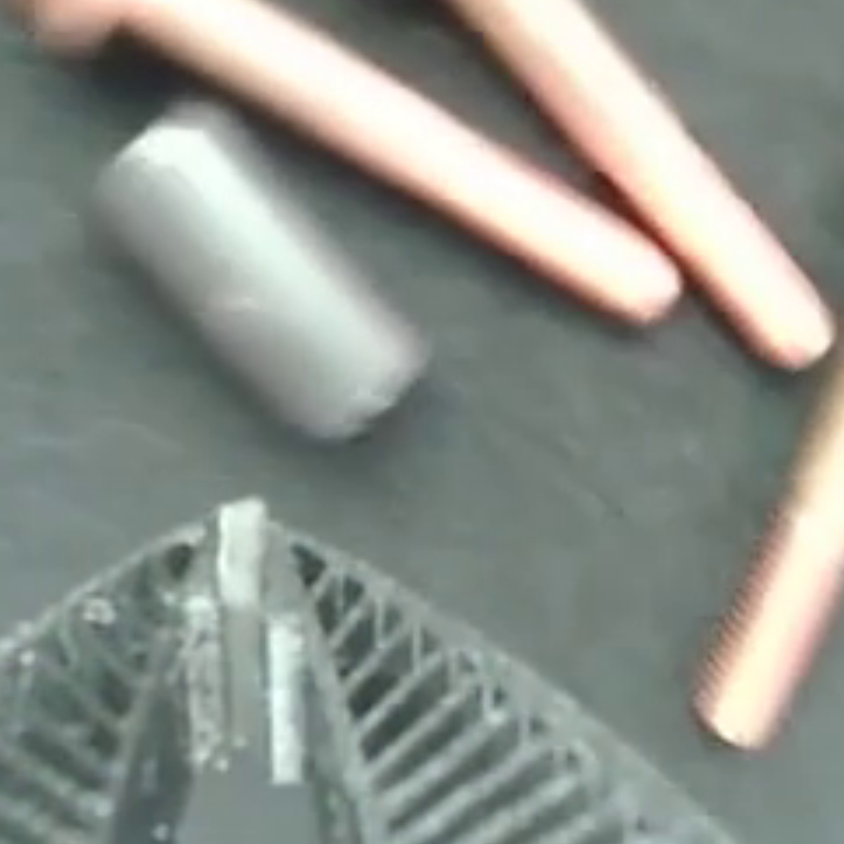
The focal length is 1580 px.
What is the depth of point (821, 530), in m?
0.177
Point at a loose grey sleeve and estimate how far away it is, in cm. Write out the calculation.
Pixel: (250, 271)
Edge pixels: (134, 136), (383, 416)
Size in the image = √((383 − 134)² + (416 − 136)²) = 375 px
Actual size ≈ 3.9 cm
Distance from the camera = focal length × actual size / size in the image = 1580 × 3.9 / 375 = 16.4 cm
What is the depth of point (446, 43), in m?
0.163
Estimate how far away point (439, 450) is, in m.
0.174
